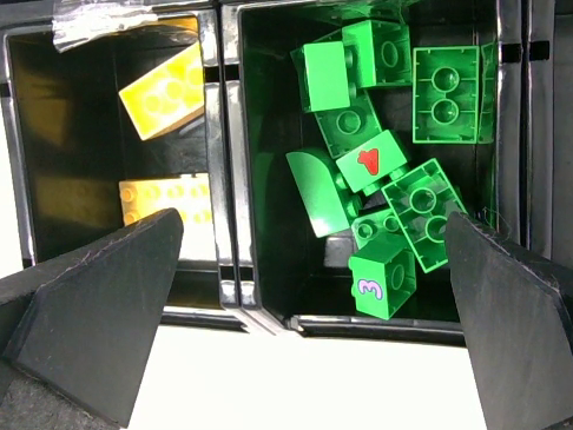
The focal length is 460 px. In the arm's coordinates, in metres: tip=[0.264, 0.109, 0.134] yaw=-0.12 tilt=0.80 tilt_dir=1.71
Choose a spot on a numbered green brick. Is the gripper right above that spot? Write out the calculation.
Numbered green brick: at (379, 283)
Going straight down, the gripper lands at: (363, 183)
Error right in the picture ≈ 0.011 m
Error up in the picture ≈ -0.048 m
Picture right, in the arm's axes = (cos(yaw), sin(yaw)) = (cos(-0.12), sin(-0.12)) = (0.993, -0.120)
Picture up, in the arm's axes = (-sin(yaw), cos(yaw)) = (0.120, 0.993)
Move = error right * picture right + error up * picture up = 0.011 * (0.993, -0.120) + (-0.048) * (0.120, 0.993) = (0.005, -0.049) m
New position = tip + move = (0.264, 0.109) + (0.005, -0.049) = (0.269, 0.060) m
Length of the move = sqrt(0.005^2 + (-0.049)^2) = 0.049 m
Lined up (within 0.02 m)? 0.049 >= 0.02, so no
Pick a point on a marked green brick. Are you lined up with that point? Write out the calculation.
Marked green brick: at (373, 163)
Going straight down, the gripper lands at: (363, 183)
Error right in the picture ≈ 0.005 m
Error up in the picture ≈ 0.010 m
Picture right, in the arm's axes = (cos(yaw), sin(yaw)) = (cos(-0.12), sin(-0.12)) = (0.993, -0.120)
Picture up, in the arm's axes = (-sin(yaw), cos(yaw)) = (0.120, 0.993)
Move = error right * picture right + error up * picture up = 0.005 * (0.993, -0.120) + 0.010 * (0.120, 0.993) = (0.006, 0.009) m
New position = tip + move = (0.264, 0.109) + (0.006, 0.009) = (0.270, 0.118) m
Length of the move = sqrt(0.006^2 + 0.009^2) = 0.011 m
Lined up (within 0.02 m)? 0.011 < 0.02, so yes
